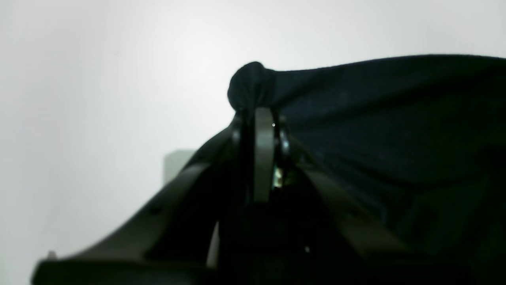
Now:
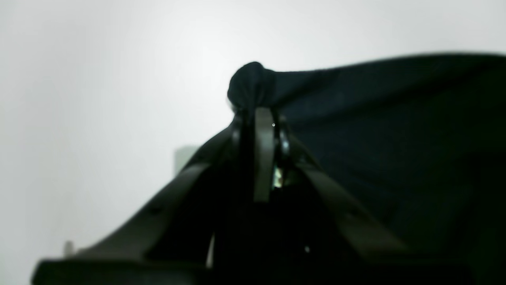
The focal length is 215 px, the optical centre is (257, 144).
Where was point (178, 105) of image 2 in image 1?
[160, 72]
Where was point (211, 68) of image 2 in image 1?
[198, 33]
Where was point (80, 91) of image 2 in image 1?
[50, 56]
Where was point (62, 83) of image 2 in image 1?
[30, 47]
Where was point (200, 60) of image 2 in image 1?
[186, 24]
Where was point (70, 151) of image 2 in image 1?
[37, 123]
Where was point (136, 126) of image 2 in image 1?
[113, 95]
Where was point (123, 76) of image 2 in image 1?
[98, 40]
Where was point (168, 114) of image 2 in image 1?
[150, 82]
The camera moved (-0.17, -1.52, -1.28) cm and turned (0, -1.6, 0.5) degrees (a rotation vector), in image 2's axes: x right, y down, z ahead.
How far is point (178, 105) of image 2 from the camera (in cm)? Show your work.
Match in image 1: (160, 72)
Lens distortion: small
Without the rotation = (160, 72) rotated by (0, 1.6, -0.5) degrees = (167, 74)
Disparity in y = 74 - 105 = -31 px
Pixels from centre = 74 - 144 = -70 px
Depth = (focal length * move down - pixels from centre * move ahead) / disparity = (215 * (-1.52) - (-70) * (-1.28)) / (-31) = (-326.8 - 89.6) / (-31) = -416.4 / (-31) = 13.4 cm
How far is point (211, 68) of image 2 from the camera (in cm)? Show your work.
Match in image 1: (198, 33)
Lens distortion: small
Without the rotation = (198, 33) rotated by (0, 1.6, -0.5) degrees = (203, 34)
Disparity in y = 34 - 68 = -34 px
Pixels from centre = 34 - 144 = -110 px
Depth = (focal length * move down - pixels from centre * move ahead) / disparity = (215 * (-1.52) - (-110) * (-1.28)) / (-34) = (-326.8 - 140.8) / (-34) = -467.6 / (-34) = 13.8 cm
